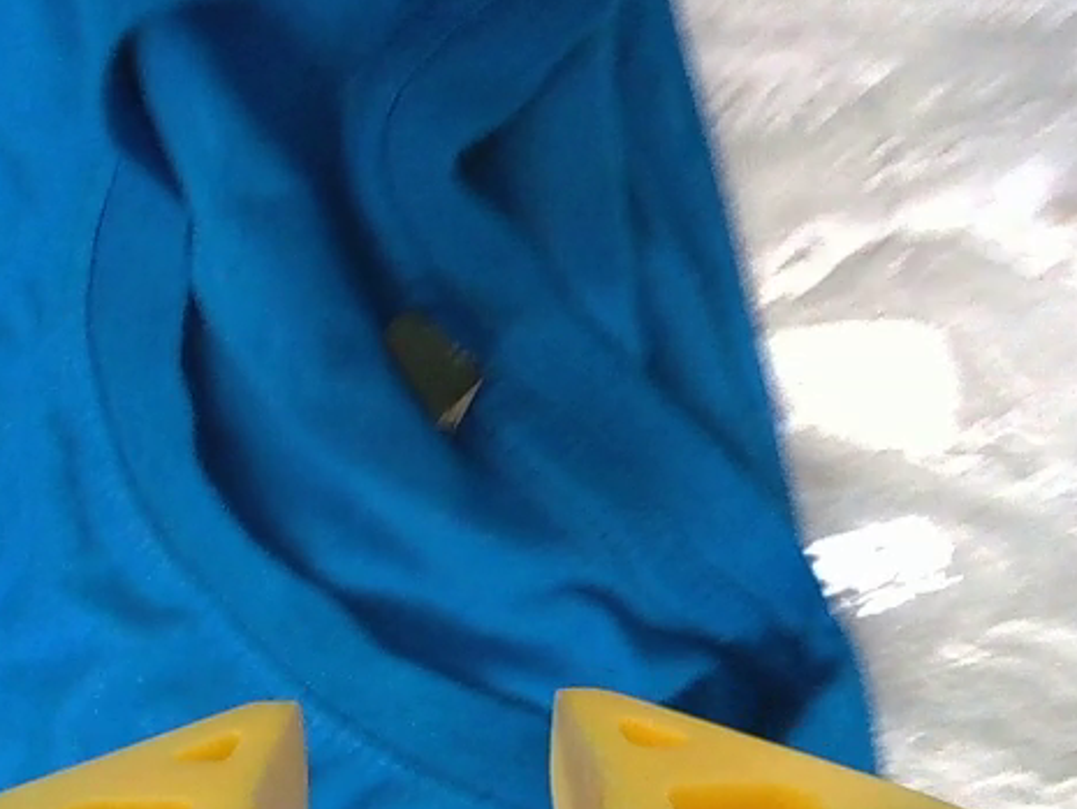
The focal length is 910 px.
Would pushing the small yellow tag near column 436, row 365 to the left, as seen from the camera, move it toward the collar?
yes
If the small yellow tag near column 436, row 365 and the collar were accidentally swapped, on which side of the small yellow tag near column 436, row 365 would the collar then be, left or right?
right
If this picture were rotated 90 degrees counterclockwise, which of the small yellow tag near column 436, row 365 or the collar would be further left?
the small yellow tag
